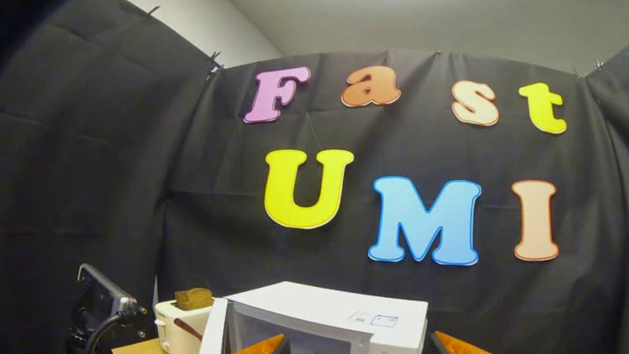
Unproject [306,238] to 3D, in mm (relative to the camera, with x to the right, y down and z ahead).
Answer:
(-28, 231, 893)

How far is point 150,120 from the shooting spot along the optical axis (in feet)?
3.619

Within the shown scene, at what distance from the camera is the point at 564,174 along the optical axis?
1.992 ft

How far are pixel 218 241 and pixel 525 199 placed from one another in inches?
43.98

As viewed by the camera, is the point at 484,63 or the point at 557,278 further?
the point at 484,63

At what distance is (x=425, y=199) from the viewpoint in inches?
30.94

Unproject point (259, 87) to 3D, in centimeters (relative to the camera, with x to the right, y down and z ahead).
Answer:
(-25.9, -46.5, 117.0)

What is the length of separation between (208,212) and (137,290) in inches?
21.91

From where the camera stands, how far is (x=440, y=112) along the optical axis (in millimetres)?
858

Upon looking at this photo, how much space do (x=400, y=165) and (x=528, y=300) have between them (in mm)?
647

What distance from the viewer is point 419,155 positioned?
837mm

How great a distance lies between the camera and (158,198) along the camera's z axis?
1.112 m

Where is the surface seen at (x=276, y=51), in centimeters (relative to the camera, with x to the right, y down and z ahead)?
(-41.9, -142.1, 242.6)

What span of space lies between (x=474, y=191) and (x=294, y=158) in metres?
0.628

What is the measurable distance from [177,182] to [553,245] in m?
1.494

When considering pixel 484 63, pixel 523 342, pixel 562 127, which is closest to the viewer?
pixel 523 342

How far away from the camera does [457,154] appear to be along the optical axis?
0.789 metres

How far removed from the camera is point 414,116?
2.910 ft

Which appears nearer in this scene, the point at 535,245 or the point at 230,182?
the point at 535,245

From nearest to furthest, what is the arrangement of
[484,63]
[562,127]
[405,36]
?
[562,127], [484,63], [405,36]

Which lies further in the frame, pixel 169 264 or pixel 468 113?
pixel 169 264

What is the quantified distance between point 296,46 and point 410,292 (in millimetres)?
2522

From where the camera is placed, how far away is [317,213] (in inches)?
35.44
